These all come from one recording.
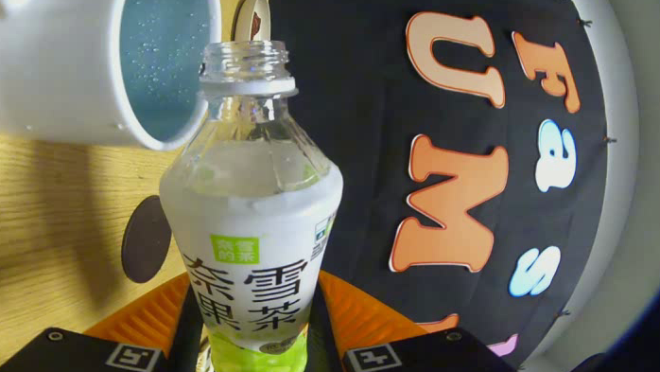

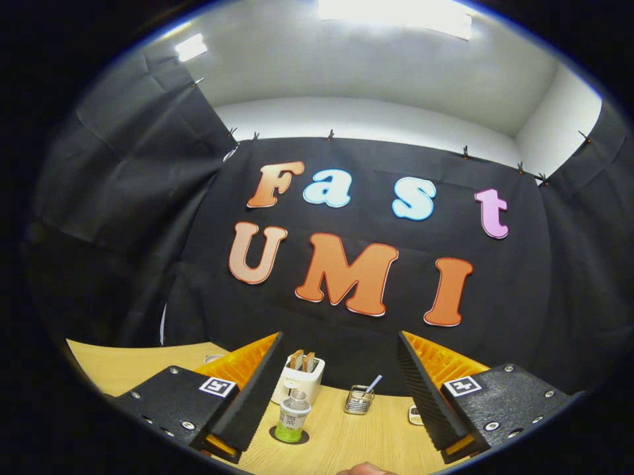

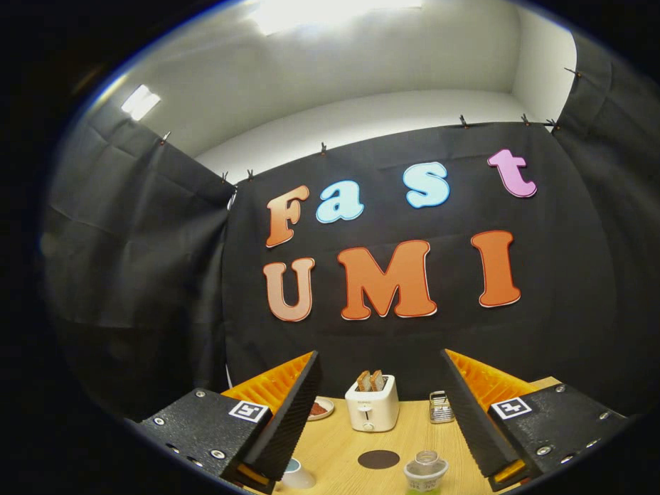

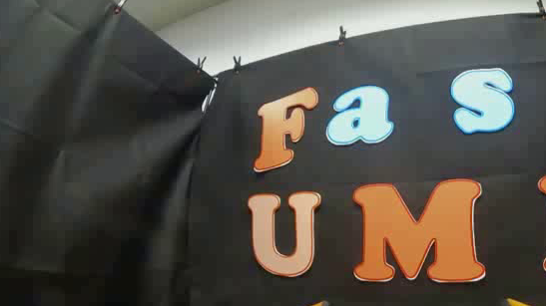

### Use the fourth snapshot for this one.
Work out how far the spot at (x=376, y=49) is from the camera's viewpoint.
44.8 inches

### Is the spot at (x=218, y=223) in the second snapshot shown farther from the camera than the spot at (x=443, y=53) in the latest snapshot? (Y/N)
Y

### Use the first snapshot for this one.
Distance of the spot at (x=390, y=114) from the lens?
27.0 inches

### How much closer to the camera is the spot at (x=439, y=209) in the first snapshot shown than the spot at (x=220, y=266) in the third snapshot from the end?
11.0 inches

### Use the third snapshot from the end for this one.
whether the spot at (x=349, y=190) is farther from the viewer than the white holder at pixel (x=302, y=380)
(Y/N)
Y

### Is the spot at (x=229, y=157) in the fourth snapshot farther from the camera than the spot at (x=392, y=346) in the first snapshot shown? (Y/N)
Y

